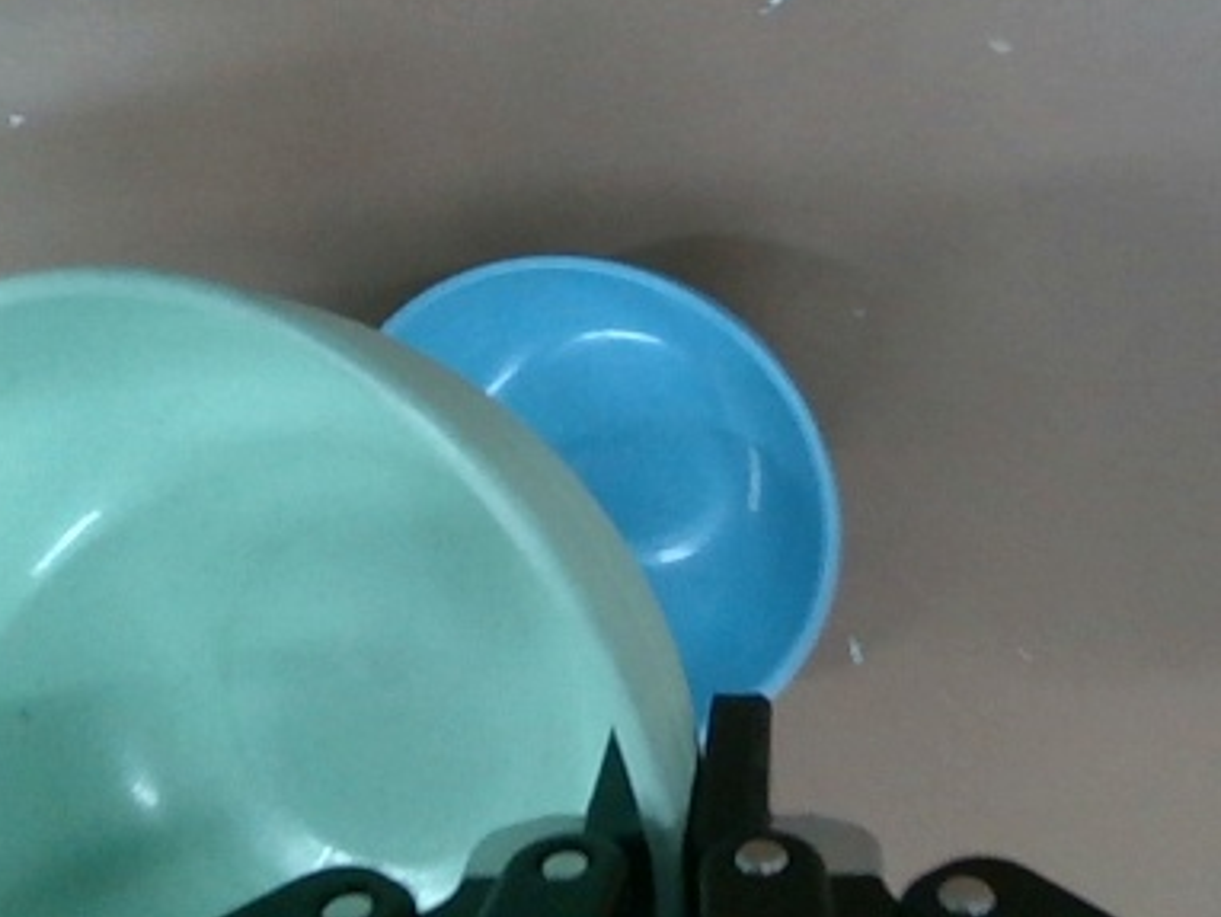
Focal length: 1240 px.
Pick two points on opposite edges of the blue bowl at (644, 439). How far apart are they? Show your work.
True size ≈ 11.8 cm
Opposite edges: (513, 260), (817, 639)
Apparent size = √((817 - 513)² + (639 - 260)²) = 486 px
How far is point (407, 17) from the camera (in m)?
0.334
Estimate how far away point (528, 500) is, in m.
0.129
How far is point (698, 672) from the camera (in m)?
0.330
